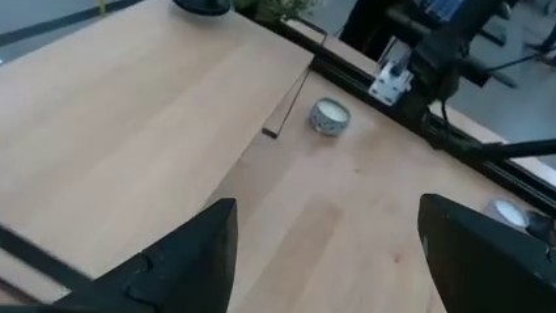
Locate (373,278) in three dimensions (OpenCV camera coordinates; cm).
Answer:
(11.3, 14.3, 50.4)

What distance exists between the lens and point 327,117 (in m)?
0.64

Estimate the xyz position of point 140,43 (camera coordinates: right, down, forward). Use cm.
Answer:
(-13.5, -11.0, 41.3)

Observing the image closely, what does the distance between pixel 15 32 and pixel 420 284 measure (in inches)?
79.30

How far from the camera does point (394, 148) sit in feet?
2.34

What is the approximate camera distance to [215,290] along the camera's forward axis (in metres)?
0.09

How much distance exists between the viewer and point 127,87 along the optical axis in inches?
14.26

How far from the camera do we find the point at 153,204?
29.1cm

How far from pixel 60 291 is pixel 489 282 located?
0.22 m

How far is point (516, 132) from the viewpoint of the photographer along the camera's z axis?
2773 millimetres

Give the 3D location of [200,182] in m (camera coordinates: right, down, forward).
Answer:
(-0.058, 0.019, 0.320)

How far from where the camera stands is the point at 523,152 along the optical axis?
701 millimetres

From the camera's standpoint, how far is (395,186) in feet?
2.11

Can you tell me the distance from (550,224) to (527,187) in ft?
0.28

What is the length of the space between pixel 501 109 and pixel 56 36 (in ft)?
9.25

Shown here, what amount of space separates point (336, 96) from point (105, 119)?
1.652 feet

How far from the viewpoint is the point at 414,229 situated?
58.8cm

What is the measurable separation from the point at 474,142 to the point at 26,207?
74.0cm

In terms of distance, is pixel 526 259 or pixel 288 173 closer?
pixel 526 259

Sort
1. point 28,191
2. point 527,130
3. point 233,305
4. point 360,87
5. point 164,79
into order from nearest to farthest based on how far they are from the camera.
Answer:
point 28,191 < point 164,79 < point 233,305 < point 360,87 < point 527,130

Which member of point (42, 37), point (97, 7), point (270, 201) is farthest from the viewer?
point (97, 7)

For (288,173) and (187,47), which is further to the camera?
(288,173)

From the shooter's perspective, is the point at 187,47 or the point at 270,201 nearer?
the point at 187,47
